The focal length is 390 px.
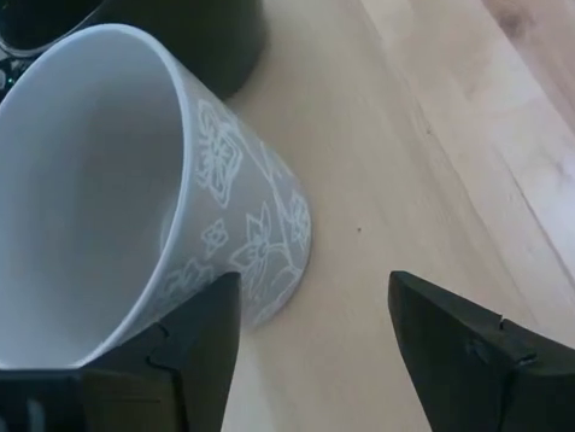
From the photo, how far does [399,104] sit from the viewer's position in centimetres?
16.5

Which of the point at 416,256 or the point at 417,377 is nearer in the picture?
the point at 417,377

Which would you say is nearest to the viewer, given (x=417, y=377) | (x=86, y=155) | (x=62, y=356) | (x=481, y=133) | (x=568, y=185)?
(x=417, y=377)

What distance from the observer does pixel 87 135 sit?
0.471 ft

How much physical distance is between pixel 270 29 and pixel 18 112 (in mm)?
129

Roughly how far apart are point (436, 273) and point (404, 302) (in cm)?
5.6

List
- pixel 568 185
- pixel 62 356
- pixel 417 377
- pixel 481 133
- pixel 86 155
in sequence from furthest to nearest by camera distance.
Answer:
pixel 481 133 → pixel 568 185 → pixel 86 155 → pixel 62 356 → pixel 417 377

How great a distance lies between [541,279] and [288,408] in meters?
0.19

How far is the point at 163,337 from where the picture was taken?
0.07m

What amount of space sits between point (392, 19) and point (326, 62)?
198 millimetres

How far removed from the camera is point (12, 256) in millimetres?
136

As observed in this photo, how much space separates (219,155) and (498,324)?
0.07m

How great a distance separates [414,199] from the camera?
154 millimetres

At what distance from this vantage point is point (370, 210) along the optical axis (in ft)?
0.53

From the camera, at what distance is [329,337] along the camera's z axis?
15.7 cm

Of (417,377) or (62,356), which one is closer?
(417,377)

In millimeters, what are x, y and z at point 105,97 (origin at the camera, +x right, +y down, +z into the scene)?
(-63, -41, 133)

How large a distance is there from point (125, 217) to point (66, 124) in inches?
1.79

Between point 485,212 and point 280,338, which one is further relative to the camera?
point 485,212

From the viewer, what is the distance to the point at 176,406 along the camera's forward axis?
0.06 metres

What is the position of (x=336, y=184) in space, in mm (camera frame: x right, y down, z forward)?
(21, -14, 170)

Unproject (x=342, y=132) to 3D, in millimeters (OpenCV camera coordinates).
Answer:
(24, -37, 174)

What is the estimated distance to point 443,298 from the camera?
0.09m
